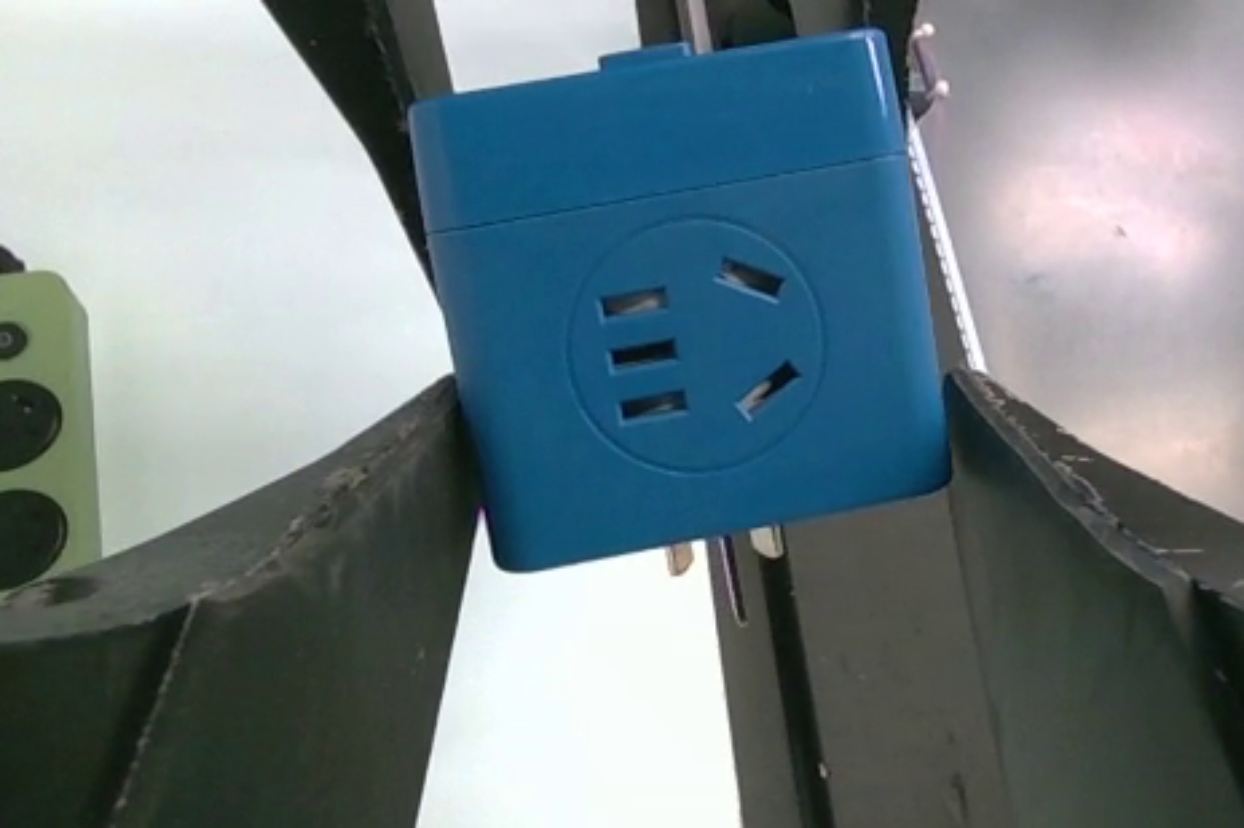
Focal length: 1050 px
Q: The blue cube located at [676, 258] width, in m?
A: 0.059
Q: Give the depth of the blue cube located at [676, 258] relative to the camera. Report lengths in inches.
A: 5.1
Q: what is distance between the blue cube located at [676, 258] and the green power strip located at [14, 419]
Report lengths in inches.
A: 15.1
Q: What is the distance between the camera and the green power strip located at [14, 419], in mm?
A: 398
